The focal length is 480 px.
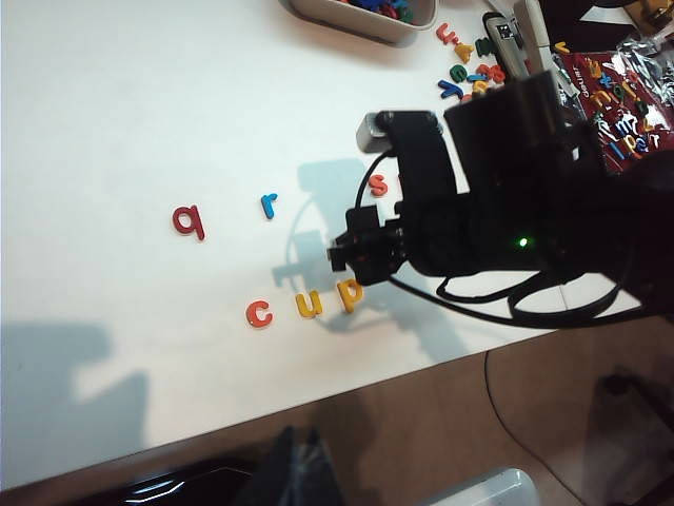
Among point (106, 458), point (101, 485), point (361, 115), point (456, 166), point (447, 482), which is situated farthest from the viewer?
point (447, 482)

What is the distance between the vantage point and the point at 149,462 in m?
1.004

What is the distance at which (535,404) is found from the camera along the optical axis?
1486mm

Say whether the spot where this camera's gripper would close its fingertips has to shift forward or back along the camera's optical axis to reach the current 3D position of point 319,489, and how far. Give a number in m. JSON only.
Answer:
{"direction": "back", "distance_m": 0.017}

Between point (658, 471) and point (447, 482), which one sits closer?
point (447, 482)

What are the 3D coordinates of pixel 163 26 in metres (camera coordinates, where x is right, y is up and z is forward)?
(-0.179, 0.224, 0.473)

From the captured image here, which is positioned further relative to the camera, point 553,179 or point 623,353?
point 623,353

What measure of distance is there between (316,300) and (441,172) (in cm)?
18.4

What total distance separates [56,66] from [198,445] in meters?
0.863

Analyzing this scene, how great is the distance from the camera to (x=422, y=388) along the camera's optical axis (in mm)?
1337

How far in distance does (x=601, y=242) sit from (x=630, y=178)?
0.106 feet

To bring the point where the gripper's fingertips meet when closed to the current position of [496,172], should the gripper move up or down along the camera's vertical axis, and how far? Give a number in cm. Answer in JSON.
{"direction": "up", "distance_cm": 8.3}

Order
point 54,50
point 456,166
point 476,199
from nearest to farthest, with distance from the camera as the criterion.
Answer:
1. point 476,199
2. point 54,50
3. point 456,166

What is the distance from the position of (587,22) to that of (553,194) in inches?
26.97

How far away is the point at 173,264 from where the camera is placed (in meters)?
0.418

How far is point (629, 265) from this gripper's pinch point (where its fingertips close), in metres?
0.192

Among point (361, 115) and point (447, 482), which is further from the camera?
point (447, 482)

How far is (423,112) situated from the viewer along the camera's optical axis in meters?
0.370

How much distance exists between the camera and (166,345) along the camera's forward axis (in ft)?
1.311

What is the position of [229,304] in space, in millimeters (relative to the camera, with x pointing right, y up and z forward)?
(-105, -45, 429)

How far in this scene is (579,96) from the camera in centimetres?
70.7

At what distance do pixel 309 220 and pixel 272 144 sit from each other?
0.284ft

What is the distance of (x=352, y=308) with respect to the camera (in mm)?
476

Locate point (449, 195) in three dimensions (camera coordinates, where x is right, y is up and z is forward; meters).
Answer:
(0.071, 0.040, 0.329)

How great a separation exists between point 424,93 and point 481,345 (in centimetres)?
31.1

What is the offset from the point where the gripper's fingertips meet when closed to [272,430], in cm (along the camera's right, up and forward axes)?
(-16.5, -37.8, 103.8)

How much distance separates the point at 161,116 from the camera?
17.66 inches
